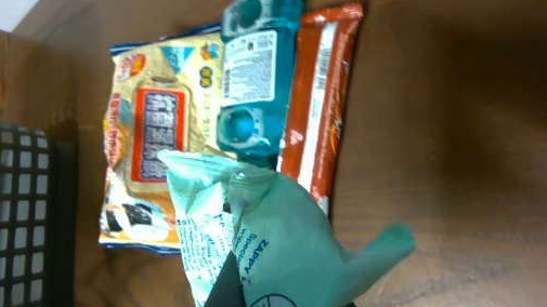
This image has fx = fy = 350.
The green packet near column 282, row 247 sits 7.3 centimetres from the camera.
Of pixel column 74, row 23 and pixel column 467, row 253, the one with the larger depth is pixel column 74, row 23.
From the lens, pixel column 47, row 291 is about 47.8 centimetres away.
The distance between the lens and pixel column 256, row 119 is 26.9 centimetres.
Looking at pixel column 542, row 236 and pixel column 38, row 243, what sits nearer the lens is pixel column 542, row 236.
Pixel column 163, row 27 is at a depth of 42.8 centimetres.
